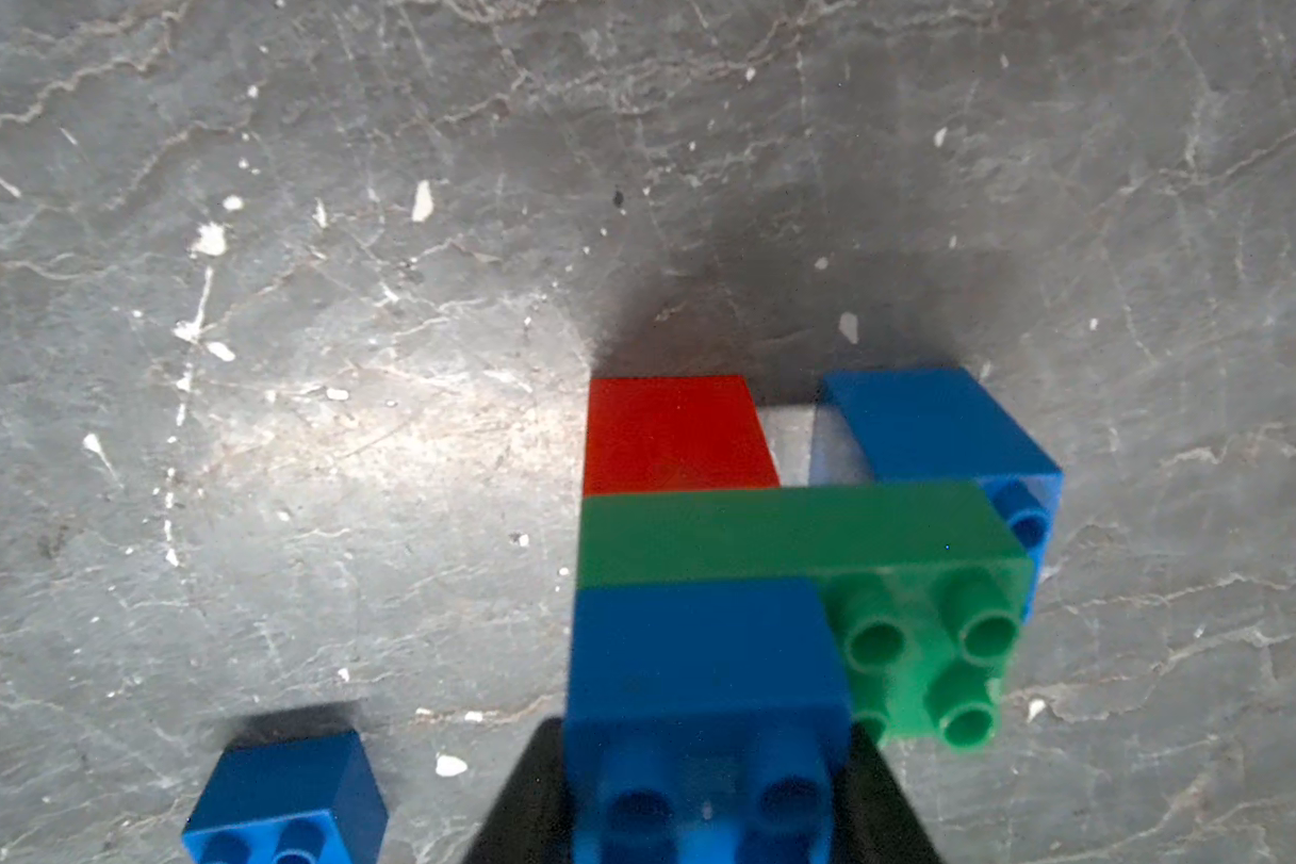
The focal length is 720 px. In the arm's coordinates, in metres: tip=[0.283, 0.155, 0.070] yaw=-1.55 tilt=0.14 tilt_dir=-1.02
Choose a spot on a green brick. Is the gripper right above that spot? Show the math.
Green brick: pixel (913, 560)
Spot straight below the gripper: (713, 755)
Gap right in the picture ≈ 0.028 m
Gap up in the picture ≈ 0.020 m
Picture right, in the arm's axes = (cos(yaw), sin(yaw)) = (cos(-1.55), sin(-1.55)) = (0.021, -1.000)
Picture up, in the arm's axes = (-sin(yaw), cos(yaw)) = (1.000, 0.021)
Move = gap right × picture right + gap up × picture up = 0.028 × (0.021, -1.000) + 0.020 × (1.000, 0.021) = (0.021, -0.028) m
New position = tip + move = (0.283, 0.155) + (0.021, -0.028) = (0.304, 0.127) m
Distance to move = √(0.021² + (-0.028)²) = 0.035 m
Lined up (within 0.02 m)? 0.035 ≥ 0.02, so no
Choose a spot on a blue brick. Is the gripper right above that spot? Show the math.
Blue brick: pixel (289, 813)
Spot straight below the gripper: (713, 755)
Gap right in the picture ≈ -0.087 m
Gap up in the picture ≈ -0.065 m
Picture right, in the arm's axes = (cos(yaw), sin(yaw)) = (cos(-1.55), sin(-1.55)) = (0.021, -1.000)
Picture up, in the arm's axes = (-sin(yaw), cos(yaw)) = (1.000, 0.021)
Move = gap right × picture right + gap up × picture up = -0.087 × (0.021, -1.000) + (-0.065) × (1.000, 0.021) = (-0.067, 0.086) m
New position = tip + move = (0.283, 0.155) + (-0.067, 0.086) = (0.216, 0.241) m
Distance to move = √((-0.067)² + 0.086²) = 0.109 m
Lined up (within 0.02 m)? 0.109 ≥ 0.02, so no
